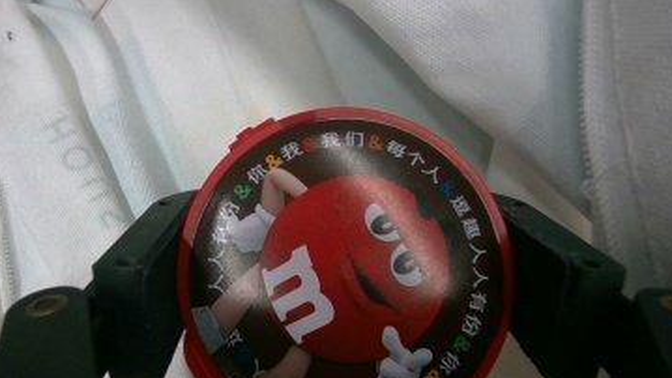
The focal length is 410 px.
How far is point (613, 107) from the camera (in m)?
0.081
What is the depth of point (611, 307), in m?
0.062
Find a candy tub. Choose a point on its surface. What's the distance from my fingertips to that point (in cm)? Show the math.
Where the fingertips would meet: pixel (332, 214), depth ≈ 11.2 cm
Candy tub: pixel (345, 266), depth ≈ 7.5 cm
Ahead = object depth − fingertip depth = 7.5 − 11.2 = -3.7 cm
Right of the fingertips ≈ -0.1 cm
Down from the fingertips ≈ 0.7 cm
Total distance = √(ahead² + right² + down²) = √((-3.7)² + (-0.1)² + 0.7²) = 3.8 cm
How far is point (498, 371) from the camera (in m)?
0.137
